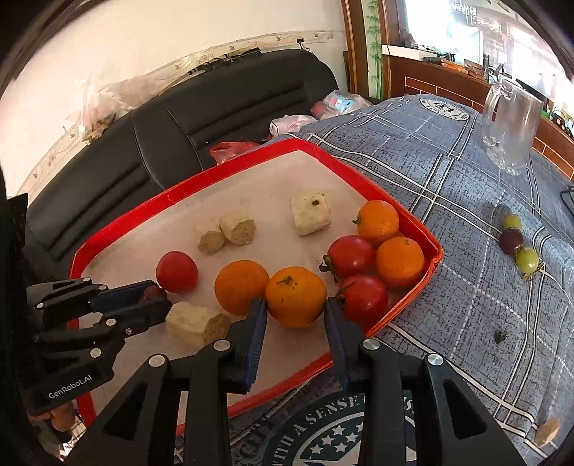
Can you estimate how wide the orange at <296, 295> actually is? around 33 mm
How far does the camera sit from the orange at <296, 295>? around 111 mm
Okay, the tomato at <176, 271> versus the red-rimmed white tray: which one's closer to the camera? the tomato
